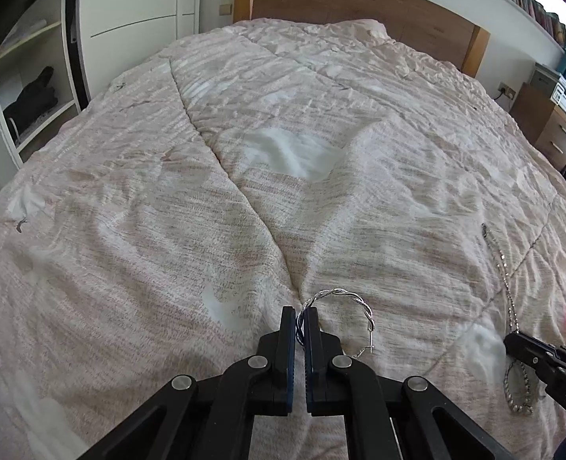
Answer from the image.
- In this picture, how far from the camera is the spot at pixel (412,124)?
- 31.4cm
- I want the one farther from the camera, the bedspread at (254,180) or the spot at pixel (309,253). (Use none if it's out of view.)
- the bedspread at (254,180)
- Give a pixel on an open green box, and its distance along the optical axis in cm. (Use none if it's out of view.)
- none
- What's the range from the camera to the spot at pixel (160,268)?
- 13.7cm
